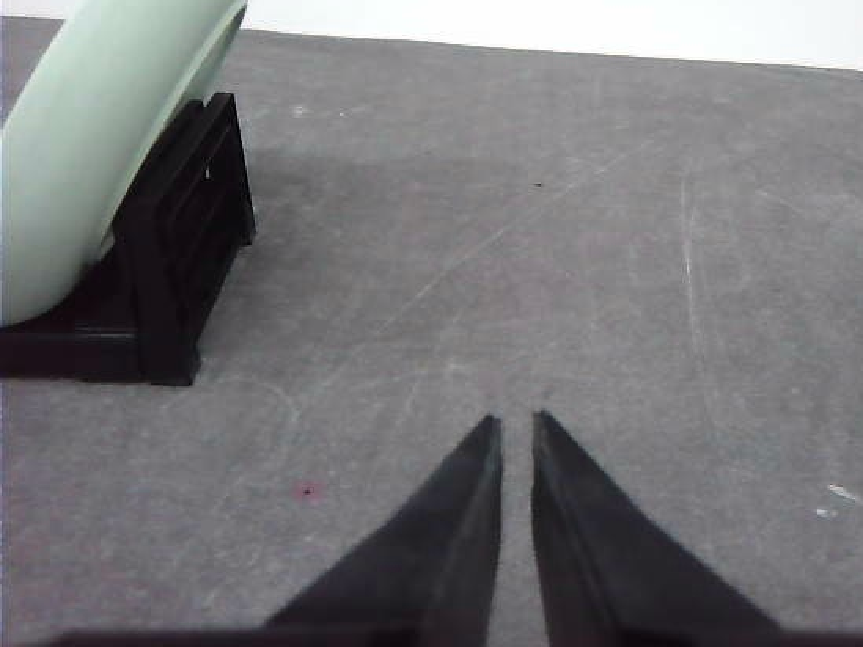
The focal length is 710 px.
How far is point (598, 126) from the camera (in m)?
0.544
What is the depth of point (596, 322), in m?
0.339
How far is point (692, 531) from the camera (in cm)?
24.4
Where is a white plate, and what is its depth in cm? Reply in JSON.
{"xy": [142, 51], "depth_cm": 20.7}
